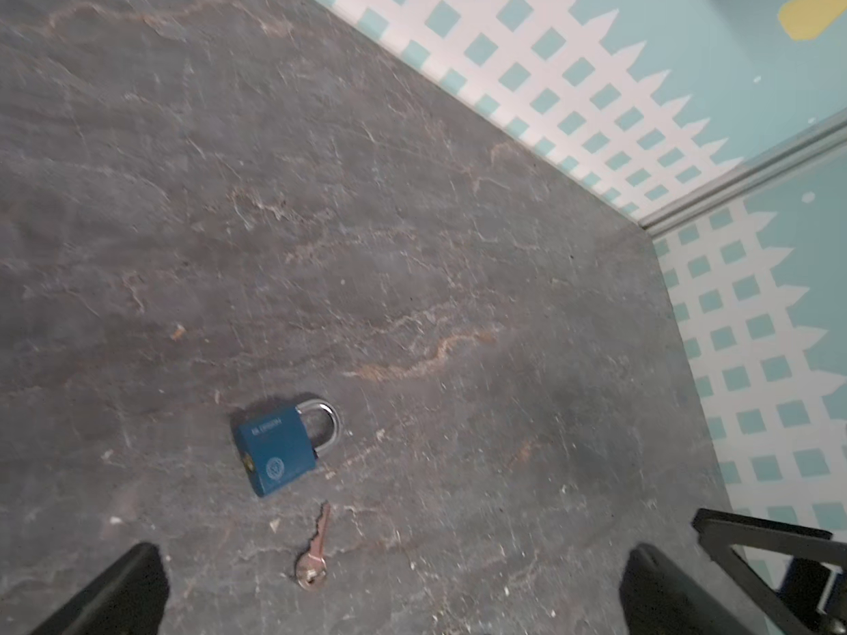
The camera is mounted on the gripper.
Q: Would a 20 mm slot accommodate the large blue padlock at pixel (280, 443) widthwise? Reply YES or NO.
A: NO
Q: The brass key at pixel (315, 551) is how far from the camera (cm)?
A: 25.6 cm
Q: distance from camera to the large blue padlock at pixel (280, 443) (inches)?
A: 9.9 in
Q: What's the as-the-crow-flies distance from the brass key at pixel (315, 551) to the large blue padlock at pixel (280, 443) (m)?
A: 0.061 m
